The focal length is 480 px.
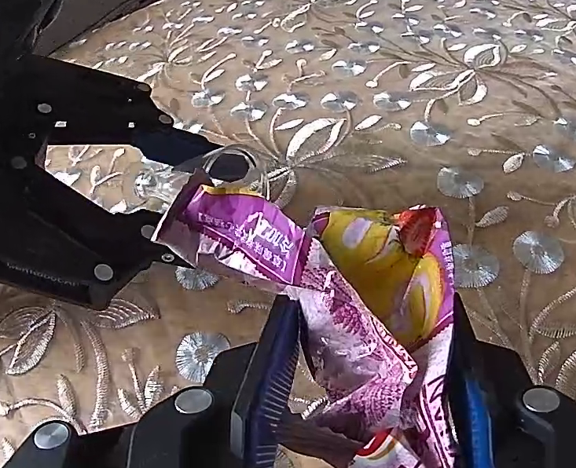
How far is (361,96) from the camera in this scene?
307 millimetres

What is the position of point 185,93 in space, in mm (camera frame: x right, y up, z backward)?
(-80, 104, -350)

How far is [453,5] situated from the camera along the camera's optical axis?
0.39 m

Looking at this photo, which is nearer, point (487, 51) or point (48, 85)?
point (48, 85)

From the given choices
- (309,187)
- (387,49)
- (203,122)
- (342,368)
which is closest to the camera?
(342,368)

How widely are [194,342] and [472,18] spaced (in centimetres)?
34.7

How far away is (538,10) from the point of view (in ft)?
1.20

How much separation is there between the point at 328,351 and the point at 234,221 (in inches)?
1.93

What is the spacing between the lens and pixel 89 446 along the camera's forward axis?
0.08m

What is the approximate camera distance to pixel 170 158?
0.765ft

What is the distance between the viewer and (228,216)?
0.446 ft

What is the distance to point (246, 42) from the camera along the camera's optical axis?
1.290 feet

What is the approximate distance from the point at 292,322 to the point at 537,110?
243mm

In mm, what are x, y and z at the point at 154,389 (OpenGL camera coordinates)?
(-58, -65, -192)

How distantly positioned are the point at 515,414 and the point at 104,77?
0.23 metres

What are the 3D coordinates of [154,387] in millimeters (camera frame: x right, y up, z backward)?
(-58, -65, -192)

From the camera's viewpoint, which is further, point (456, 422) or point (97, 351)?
point (97, 351)

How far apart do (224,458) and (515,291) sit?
157 millimetres

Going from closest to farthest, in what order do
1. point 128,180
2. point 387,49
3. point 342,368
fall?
1. point 342,368
2. point 128,180
3. point 387,49

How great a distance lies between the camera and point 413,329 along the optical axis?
0.10 meters

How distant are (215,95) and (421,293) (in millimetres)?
279

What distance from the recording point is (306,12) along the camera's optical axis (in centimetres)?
42.0
